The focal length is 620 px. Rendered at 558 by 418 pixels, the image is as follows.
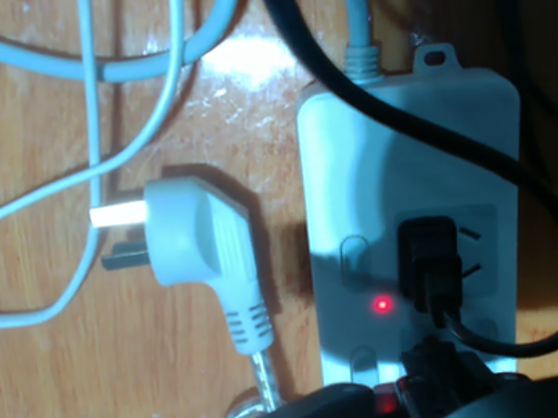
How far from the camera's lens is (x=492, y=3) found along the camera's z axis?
0.21 meters

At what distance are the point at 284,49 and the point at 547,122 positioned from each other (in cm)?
9.8

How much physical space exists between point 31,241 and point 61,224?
0.044 feet

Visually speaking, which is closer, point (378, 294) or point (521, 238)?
point (378, 294)

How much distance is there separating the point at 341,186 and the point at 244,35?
6.3 cm

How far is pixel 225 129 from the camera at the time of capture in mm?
227

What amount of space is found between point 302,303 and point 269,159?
5.9cm

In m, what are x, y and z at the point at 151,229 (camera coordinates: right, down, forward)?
(-0.040, 0.006, 0.203)

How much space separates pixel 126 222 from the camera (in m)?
0.22

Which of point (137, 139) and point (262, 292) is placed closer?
point (137, 139)

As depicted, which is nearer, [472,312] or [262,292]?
[472,312]

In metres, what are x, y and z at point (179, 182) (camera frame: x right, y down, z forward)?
(-0.033, -0.009, 0.209)

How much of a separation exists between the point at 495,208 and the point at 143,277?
0.13 metres

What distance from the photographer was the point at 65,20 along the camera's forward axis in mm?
218

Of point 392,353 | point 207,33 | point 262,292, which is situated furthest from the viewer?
point 262,292

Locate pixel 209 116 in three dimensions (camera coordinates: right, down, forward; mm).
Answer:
(-24, -33, 226)

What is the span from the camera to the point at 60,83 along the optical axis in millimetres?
224

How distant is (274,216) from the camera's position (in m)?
0.24

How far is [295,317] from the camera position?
0.813 feet

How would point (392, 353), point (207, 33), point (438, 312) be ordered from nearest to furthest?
point (438, 312) → point (207, 33) → point (392, 353)

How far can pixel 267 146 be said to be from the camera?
228 mm

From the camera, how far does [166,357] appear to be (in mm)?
255

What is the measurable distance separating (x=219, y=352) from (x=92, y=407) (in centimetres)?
5.8
